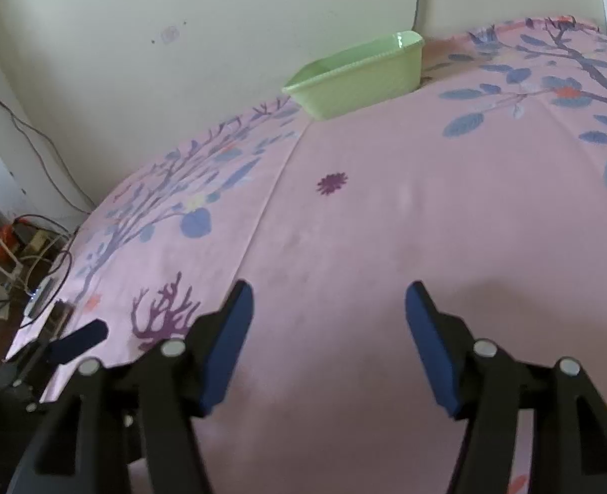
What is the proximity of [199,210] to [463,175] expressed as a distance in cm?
25.8

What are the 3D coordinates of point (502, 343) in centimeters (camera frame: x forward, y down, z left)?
(10.1, 4.1, -7.8)

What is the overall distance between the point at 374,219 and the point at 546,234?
10.1 centimetres

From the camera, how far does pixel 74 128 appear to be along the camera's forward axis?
0.584 m

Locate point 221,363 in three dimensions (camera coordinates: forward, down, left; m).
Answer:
(0.080, 0.033, 0.023)

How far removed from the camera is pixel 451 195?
16.4cm

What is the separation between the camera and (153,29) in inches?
15.94

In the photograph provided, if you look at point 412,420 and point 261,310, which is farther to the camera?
point 261,310

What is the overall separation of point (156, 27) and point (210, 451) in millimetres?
601

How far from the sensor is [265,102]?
1.638 ft

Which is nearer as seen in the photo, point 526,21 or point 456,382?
point 456,382

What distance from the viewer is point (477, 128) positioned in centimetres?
19.4

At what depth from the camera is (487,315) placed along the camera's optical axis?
0.111 m

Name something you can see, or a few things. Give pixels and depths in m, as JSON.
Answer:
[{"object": "green tray", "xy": [358, 78], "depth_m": 0.288}, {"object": "cloth", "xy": [423, 178], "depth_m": 0.185}]

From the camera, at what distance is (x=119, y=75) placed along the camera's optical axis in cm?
47.7

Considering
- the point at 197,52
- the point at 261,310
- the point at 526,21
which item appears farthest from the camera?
the point at 197,52

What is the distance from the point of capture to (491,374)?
63 mm

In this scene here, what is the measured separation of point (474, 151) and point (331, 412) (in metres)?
0.180
